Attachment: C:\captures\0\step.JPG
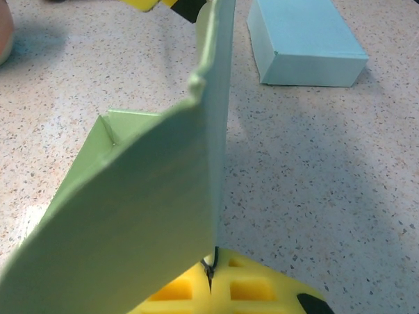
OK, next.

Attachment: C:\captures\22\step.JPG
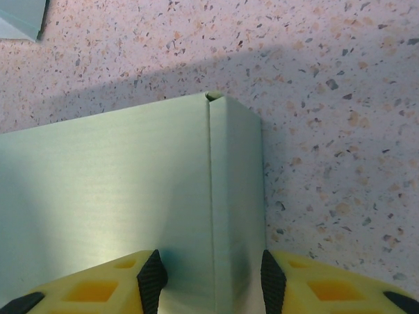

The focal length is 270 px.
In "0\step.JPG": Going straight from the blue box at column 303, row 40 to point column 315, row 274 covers 9.6 inches.
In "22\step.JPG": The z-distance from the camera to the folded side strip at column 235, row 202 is 3.5 inches.
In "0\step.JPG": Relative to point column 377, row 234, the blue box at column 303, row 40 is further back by 3.5 inches.
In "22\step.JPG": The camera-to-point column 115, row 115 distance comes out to 4.1 inches.
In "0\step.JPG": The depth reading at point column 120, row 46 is 14.0 inches.
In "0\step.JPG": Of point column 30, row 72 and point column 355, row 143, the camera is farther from point column 30, row 72.
